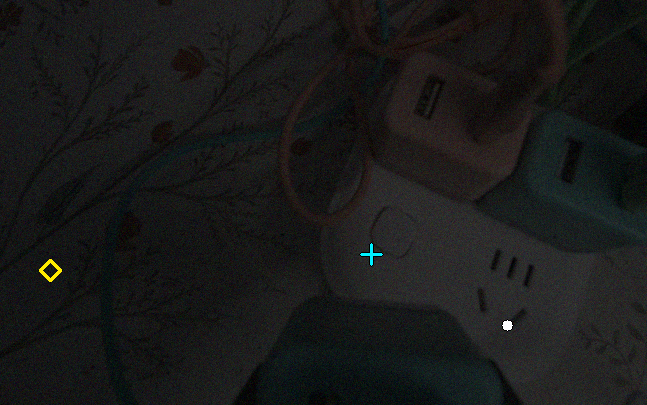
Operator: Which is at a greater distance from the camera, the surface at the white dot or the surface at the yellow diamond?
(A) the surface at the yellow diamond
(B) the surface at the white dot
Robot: A
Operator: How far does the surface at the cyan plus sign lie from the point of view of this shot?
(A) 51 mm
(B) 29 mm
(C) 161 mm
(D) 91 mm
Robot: C
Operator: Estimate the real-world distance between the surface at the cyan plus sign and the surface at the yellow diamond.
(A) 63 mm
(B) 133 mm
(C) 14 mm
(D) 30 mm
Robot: B
